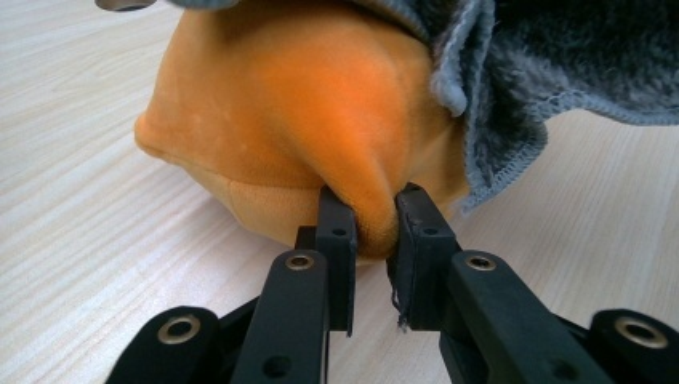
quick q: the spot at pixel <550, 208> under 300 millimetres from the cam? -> Yep.
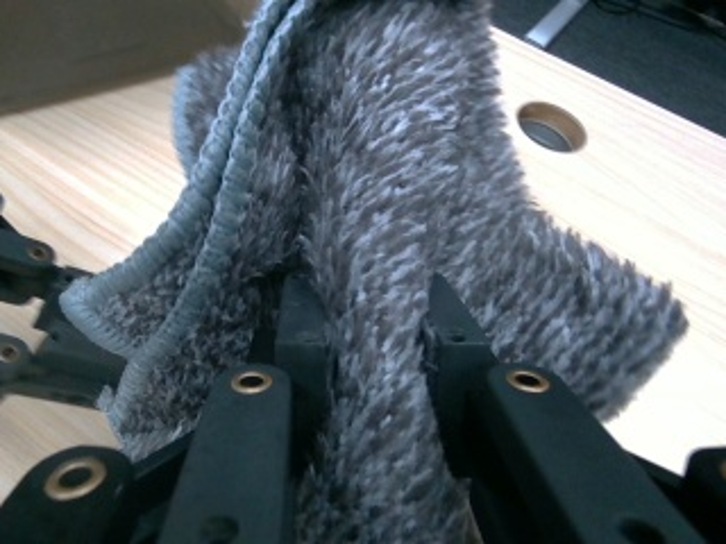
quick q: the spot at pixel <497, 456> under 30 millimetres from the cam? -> Nope.
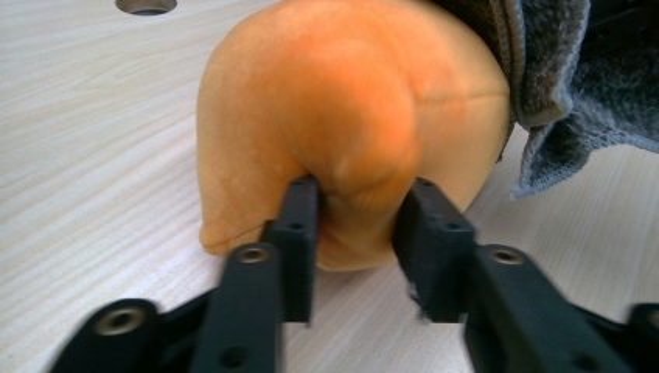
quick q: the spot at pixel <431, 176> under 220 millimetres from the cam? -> Yep.
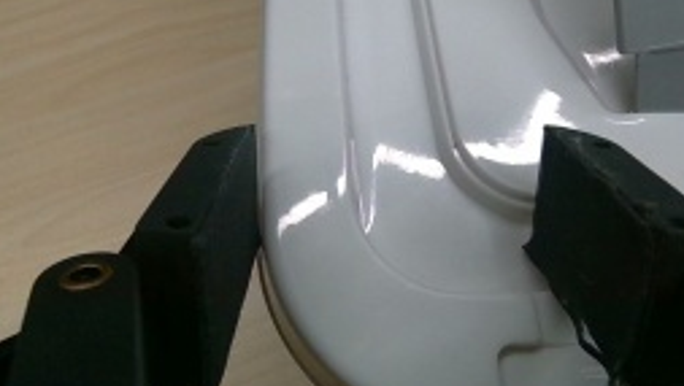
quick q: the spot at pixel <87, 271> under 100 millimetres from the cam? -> Yep.
